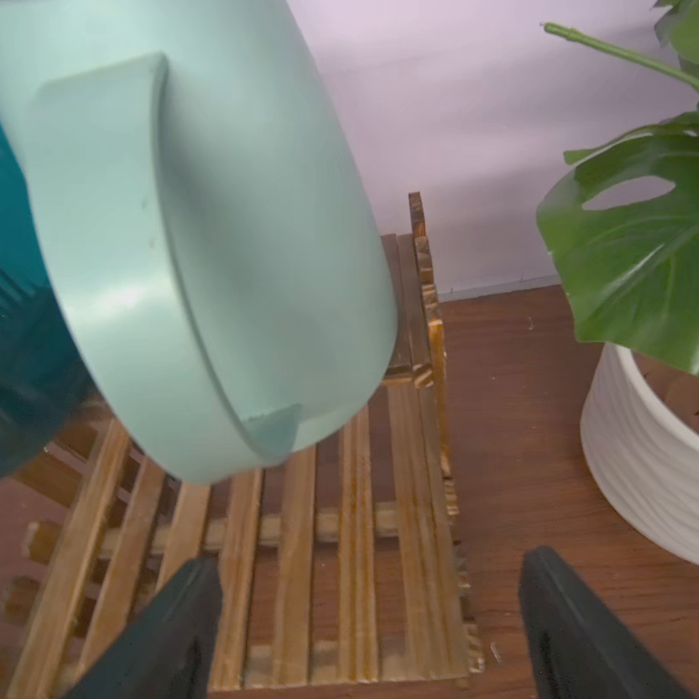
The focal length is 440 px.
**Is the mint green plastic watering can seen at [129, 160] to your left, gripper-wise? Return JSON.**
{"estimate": true}

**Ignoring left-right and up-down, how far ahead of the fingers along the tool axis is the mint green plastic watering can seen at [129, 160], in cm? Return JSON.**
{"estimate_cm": 3.6}

